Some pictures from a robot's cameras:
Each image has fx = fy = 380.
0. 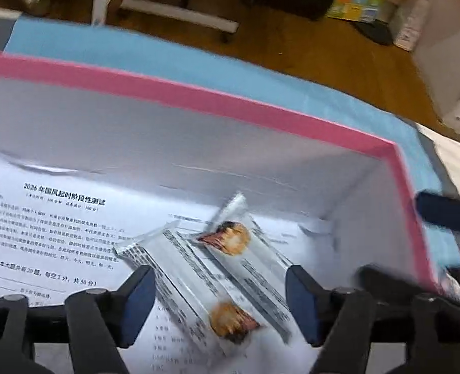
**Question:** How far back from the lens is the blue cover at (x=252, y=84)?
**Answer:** Roughly 371 mm.

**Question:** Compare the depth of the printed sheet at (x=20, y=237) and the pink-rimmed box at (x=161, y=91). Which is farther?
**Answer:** The printed sheet.

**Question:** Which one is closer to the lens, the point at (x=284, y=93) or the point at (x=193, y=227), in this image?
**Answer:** The point at (x=193, y=227).

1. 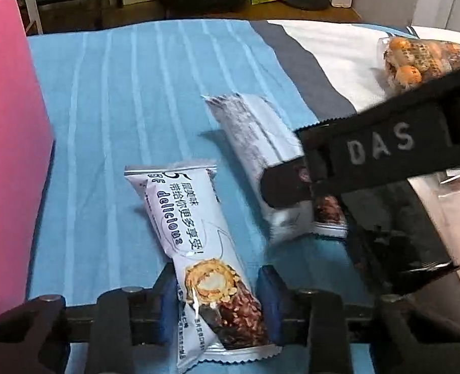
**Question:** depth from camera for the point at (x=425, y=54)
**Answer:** Roughly 255 mm.

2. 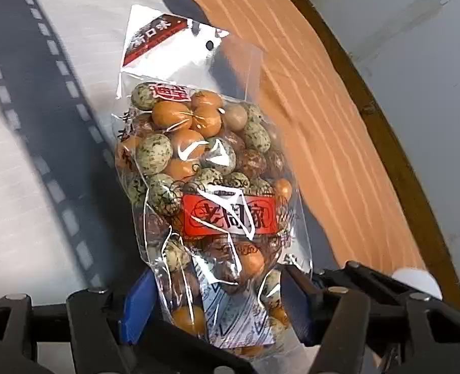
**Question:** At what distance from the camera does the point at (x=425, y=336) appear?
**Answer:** Roughly 72 mm.

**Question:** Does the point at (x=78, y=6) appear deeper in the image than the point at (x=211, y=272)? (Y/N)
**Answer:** Y.

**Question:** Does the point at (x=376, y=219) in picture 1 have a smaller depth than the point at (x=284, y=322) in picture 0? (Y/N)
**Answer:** Y.

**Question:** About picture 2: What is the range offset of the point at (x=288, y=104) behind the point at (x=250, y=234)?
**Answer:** Roughly 181 mm.

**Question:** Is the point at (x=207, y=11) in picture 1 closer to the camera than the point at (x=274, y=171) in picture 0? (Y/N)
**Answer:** N.

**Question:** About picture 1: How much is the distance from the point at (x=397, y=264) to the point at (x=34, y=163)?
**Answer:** Roughly 197 mm.

